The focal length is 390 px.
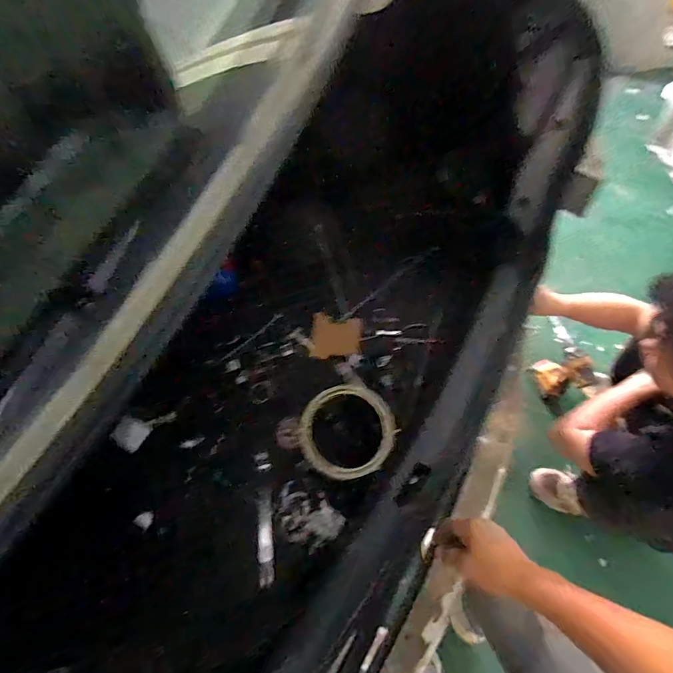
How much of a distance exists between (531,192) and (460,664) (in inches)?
45.56

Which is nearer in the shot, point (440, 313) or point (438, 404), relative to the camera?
point (438, 404)

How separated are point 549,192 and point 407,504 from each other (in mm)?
581

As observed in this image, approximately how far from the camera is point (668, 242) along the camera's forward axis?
5.057 ft

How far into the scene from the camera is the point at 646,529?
103.0cm

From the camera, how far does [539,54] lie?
0.57 m

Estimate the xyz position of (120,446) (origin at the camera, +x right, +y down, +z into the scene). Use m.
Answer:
(-0.428, 0.218, 0.782)

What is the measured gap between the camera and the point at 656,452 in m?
0.99

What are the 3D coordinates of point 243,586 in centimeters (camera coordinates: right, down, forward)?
(-16.9, 45.3, 71.4)

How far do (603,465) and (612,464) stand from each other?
0.077 feet

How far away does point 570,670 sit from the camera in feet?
1.50

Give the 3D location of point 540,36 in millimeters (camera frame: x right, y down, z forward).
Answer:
(290, -425, 558)

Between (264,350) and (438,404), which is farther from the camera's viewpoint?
(264,350)

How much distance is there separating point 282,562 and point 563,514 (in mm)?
880

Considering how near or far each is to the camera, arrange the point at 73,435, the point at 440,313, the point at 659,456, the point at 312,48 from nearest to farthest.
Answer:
the point at 312,48
the point at 73,435
the point at 440,313
the point at 659,456

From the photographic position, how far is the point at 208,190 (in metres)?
0.31

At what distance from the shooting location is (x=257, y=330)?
3.048 ft

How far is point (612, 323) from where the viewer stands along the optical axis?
990 millimetres

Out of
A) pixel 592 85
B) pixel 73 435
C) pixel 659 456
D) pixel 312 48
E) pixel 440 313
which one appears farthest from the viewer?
pixel 659 456

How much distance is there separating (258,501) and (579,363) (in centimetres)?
93.3

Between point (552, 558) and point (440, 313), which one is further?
point (552, 558)

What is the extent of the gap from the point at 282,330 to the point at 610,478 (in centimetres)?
97.8

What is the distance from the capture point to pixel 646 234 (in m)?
1.60
